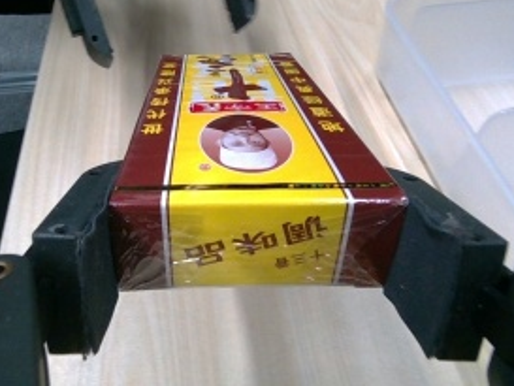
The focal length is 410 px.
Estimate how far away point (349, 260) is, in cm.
8.3
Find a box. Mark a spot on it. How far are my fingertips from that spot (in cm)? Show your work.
Where the fingertips would meet: pixel (239, 183), depth ≈ 11.2 cm
Box: pixel (258, 200), depth ≈ 7.7 cm
Ahead = object depth - fingertip depth = 7.7 - 11.2 = -3.5 cm
Right of the fingertips ≈ 0.1 cm
Down from the fingertips ≈ 0.1 cm
Straight-line distance = sqrt(ahead^2 + right^2 + down^2) = sqrt((-3.5)^2 + 0.1^2 + 0.1^2) = 3.5 cm
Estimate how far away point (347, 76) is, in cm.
28.1
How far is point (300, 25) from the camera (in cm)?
31.9
